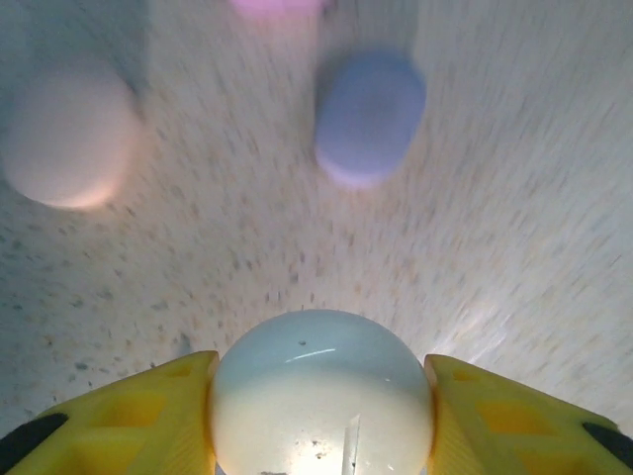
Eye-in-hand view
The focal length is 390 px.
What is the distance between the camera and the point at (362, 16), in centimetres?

18.9 centimetres

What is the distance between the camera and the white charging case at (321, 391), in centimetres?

6.8 centimetres

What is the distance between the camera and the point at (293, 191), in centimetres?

17.9 centimetres

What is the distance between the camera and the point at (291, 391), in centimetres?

6.8 centimetres

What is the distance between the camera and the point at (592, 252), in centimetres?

19.7 centimetres

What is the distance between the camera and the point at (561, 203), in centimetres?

19.6 centimetres

